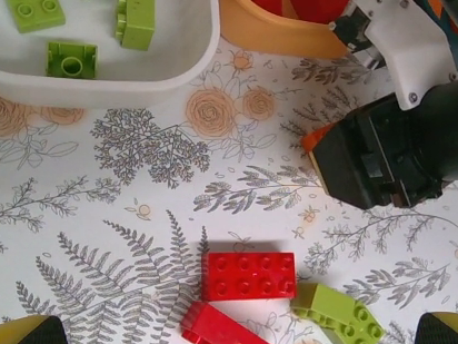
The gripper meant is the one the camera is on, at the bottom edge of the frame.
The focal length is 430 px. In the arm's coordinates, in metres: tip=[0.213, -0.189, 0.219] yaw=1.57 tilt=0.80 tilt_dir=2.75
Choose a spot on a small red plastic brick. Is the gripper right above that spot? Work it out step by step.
Small red plastic brick: at (209, 328)
Where the gripper would land: (123, 312)
Error right in the image ≈ 0.048 m
Error up in the image ≈ -0.010 m
Image right, in the arm's axes = (cos(yaw), sin(yaw)) = (cos(1.57), sin(1.57)) = (0.001, 1.000)
Image up, in the arm's axes = (-sin(yaw), cos(yaw)) = (-1.000, 0.001)
Move = error right × image right + error up × image up = 0.048 × (0.001, 1.000) + (-0.010) × (-1.000, 0.001) = (0.010, 0.048) m
Goal = tip + move = (0.213, -0.189) + (0.010, 0.048) = (0.223, -0.141) m
Distance to move = √(0.010² + 0.048²) = 0.049 m
Lined up (within 0.02 m)? 0.049 ≥ 0.02, so no
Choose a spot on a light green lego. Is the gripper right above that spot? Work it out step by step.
Light green lego: at (31, 0)
Where the gripper would land: (123, 312)
Error right in the image ≈ -0.074 m
Error up in the image ≈ 0.204 m
Image right, in the arm's axes = (cos(yaw), sin(yaw)) = (cos(1.57), sin(1.57)) = (0.001, 1.000)
Image up, in the arm's axes = (-sin(yaw), cos(yaw)) = (-1.000, 0.001)
Move = error right × image right + error up × image up = -0.074 × (0.001, 1.000) + 0.204 × (-1.000, 0.001) = (-0.204, -0.074) m
Goal = tip + move = (0.213, -0.189) + (-0.204, -0.074) = (0.009, -0.263) m
Distance to move = √((-0.204)² + (-0.074)²) = 0.217 m
Lined up (within 0.02 m)? 0.217 ≥ 0.02, so no
